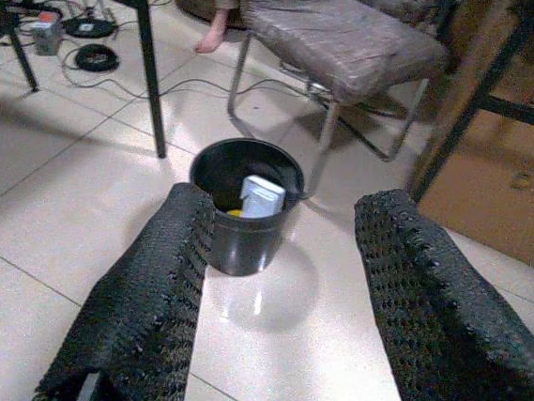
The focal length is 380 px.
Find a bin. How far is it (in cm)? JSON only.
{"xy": [254, 248], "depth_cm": 83.3}
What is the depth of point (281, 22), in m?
1.01
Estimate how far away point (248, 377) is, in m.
0.78
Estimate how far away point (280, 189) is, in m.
0.92
